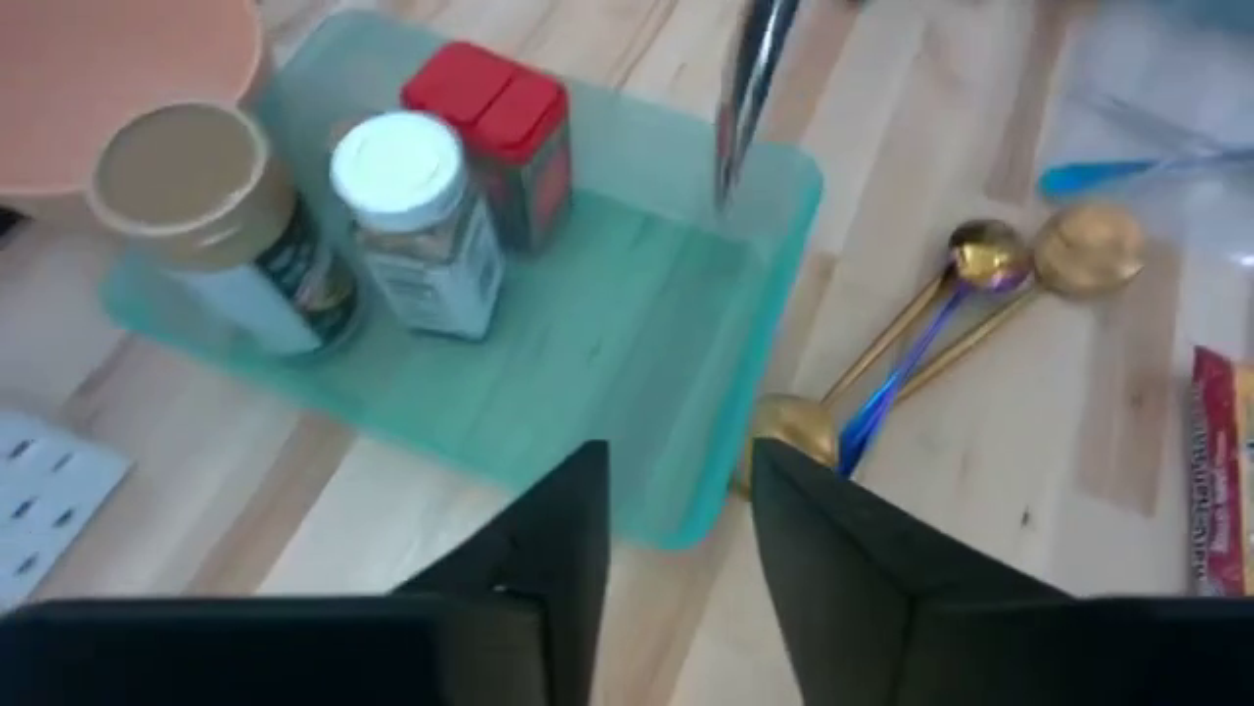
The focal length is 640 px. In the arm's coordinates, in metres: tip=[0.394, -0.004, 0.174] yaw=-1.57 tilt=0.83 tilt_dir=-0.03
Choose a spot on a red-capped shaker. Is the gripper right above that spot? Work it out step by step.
Red-capped shaker: pixel (490, 136)
Going straight down, the gripper lands at: (641, 601)
Offset right in the picture: about -0.066 m
Offset up in the picture: about 0.169 m
Picture right, in the arm's axes = (cos(yaw), sin(yaw)) = (cos(-1.57), sin(-1.57)) = (0.001, -1.000)
Picture up, in the arm's axes = (-sin(yaw), cos(yaw)) = (1.000, 0.001)
Move = offset right * picture right + offset up * picture up = -0.066 * (0.001, -1.000) + 0.169 * (1.000, 0.001) = (0.169, 0.066) m
New position = tip + move = (0.394, -0.004) + (0.169, 0.066) = (0.563, 0.062) m
Length of the move = sqrt(0.169^2 + 0.066^2) = 0.181 m
Lined up (within 0.02 m)? 0.181 >= 0.02, so no
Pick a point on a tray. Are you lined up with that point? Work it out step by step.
Tray: pixel (586, 336)
Going straight down, the gripper lands at: (641, 601)
Offset right in the picture: about -0.027 m
Offset up in the picture: about 0.125 m
Picture right, in the arm's axes = (cos(yaw), sin(yaw)) = (cos(-1.57), sin(-1.57)) = (0.001, -1.000)
Picture up, in the arm's axes = (-sin(yaw), cos(yaw)) = (1.000, 0.001)
Move = offset right * picture right + offset up * picture up = -0.027 * (0.001, -1.000) + 0.125 * (1.000, 0.001) = (0.125, 0.027) m
New position = tip + move = (0.394, -0.004) + (0.125, 0.027) = (0.519, 0.023) m
Length of the move = sqrt(0.125^2 + 0.027^2) = 0.128 m
Lined up (within 0.02 m)? 0.128 >= 0.02, so no
